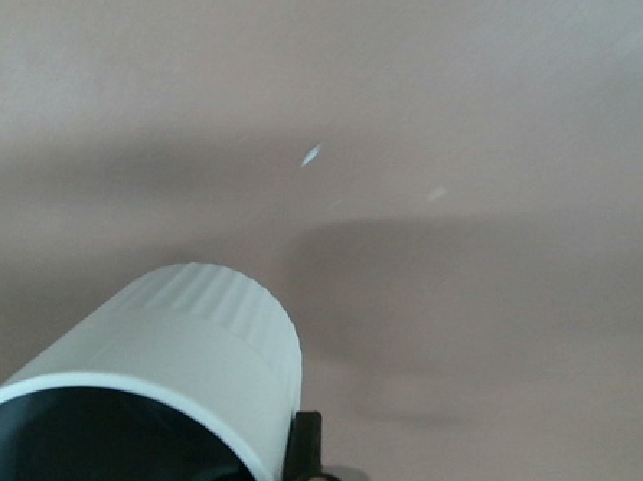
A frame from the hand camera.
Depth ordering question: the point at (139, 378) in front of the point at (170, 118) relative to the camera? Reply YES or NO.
YES
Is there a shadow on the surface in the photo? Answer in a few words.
Yes, there is a shadow.
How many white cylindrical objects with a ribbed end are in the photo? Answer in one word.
One
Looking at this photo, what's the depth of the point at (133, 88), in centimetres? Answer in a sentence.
The camera is separated from the point at (133, 88) by 27.4 cm.
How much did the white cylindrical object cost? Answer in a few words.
Can't tell from the photo.
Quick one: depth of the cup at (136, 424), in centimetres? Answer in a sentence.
From where the picture was taken, the cup at (136, 424) is about 20.1 cm away.
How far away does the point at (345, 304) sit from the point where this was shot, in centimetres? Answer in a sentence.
The point at (345, 304) is at a depth of 28.9 cm.
